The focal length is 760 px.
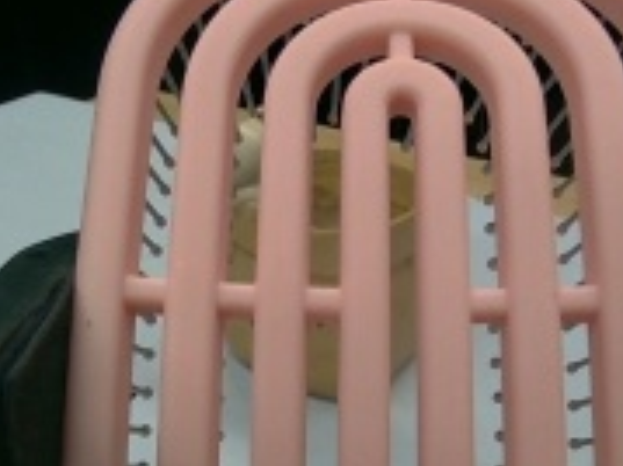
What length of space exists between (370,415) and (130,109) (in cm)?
4.2

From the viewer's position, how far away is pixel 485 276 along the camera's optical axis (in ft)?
1.224

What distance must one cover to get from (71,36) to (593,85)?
151.1 centimetres

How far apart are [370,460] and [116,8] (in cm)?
158.5

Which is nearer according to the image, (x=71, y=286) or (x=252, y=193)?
(x=71, y=286)

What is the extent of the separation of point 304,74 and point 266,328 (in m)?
0.029

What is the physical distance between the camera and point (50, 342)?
7.3 centimetres

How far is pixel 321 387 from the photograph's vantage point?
11.19 inches

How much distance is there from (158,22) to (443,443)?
5.6 centimetres

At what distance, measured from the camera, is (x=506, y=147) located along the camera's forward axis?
3.14 inches

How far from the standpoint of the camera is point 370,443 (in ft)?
0.245

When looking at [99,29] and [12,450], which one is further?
[99,29]

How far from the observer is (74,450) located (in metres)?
0.076

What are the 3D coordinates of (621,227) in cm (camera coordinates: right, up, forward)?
(3.1, 0.1, 7.4)

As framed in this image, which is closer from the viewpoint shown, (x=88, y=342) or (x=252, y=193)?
(x=88, y=342)

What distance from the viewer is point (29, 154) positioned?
0.523m

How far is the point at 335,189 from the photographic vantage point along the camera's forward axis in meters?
0.315

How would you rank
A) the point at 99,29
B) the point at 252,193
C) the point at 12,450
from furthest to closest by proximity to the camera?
the point at 99,29 → the point at 252,193 → the point at 12,450

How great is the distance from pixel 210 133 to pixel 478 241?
1.109 ft

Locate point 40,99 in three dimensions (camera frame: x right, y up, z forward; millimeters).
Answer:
(-223, 110, 630)

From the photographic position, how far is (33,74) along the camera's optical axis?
1.416 m

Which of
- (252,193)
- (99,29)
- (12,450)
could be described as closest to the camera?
(12,450)

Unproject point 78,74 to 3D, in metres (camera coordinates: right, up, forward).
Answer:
(-0.455, 0.309, 1.499)
